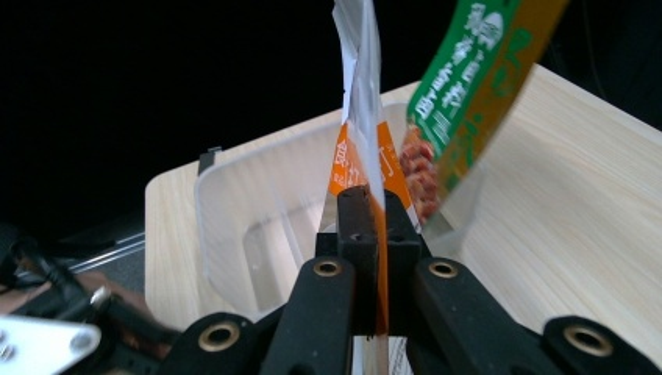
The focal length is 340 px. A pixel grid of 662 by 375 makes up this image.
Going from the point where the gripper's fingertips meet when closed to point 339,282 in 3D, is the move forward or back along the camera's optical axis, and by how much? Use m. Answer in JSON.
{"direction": "back", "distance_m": 0.047}

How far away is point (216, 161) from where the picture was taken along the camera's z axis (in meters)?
0.473

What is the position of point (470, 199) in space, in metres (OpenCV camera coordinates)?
(0.124, 0.010, 0.300)

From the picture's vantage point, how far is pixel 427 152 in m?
0.291

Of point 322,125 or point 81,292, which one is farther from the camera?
point 322,125

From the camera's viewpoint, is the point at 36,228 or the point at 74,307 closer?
the point at 74,307

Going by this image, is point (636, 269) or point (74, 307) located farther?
point (636, 269)

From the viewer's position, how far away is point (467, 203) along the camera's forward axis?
306mm

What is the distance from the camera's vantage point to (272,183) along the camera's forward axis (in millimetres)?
361

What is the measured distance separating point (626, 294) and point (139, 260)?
129.1cm

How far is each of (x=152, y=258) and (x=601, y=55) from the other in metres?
1.459

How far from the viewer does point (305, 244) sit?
0.363 m

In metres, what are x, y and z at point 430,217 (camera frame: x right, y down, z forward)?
(0.072, 0.022, 0.244)

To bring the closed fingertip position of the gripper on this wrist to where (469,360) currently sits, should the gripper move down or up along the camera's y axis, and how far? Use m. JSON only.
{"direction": "down", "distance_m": 0.018}

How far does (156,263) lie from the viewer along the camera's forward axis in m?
0.376

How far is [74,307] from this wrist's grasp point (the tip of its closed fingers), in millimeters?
152

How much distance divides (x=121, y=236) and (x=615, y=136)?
1.400 m

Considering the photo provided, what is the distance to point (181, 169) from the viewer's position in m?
0.475

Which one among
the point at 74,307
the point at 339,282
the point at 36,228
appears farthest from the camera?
the point at 36,228

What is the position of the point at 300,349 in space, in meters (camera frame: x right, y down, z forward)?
(-0.004, 0.024, 0.050)

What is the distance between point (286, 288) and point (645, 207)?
0.361 metres

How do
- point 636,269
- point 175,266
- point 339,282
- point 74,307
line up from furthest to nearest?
point 175,266 > point 636,269 > point 74,307 > point 339,282

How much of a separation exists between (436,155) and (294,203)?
0.176m

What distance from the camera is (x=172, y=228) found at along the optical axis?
0.406m

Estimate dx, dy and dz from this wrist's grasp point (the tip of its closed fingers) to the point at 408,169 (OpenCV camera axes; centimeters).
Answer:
(6.3, -2.3, 20.2)

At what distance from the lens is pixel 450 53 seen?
296 mm

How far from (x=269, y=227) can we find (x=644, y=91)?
1.315 metres
